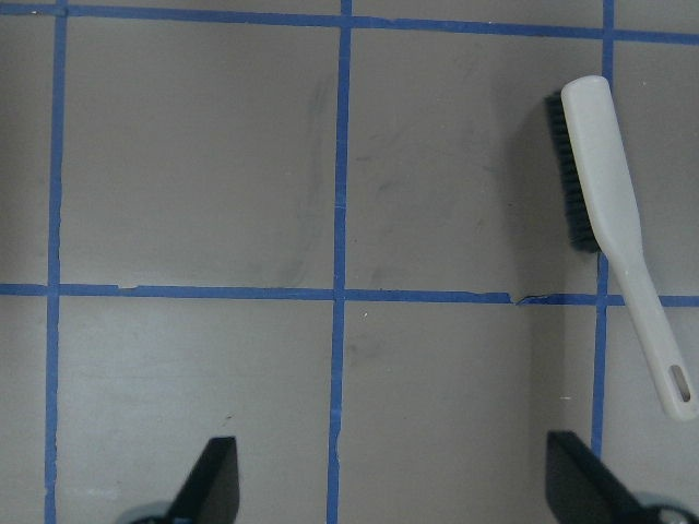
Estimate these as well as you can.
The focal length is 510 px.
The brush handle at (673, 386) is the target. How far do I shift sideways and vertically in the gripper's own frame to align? 0.221 m to the right, then 0.054 m down.
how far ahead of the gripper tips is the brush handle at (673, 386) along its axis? 0.206 m.
